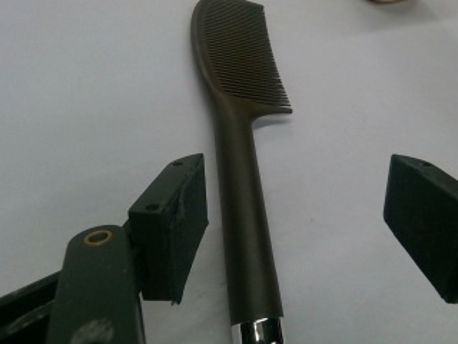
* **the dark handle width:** 18 millimeters
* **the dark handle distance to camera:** 110 millimeters
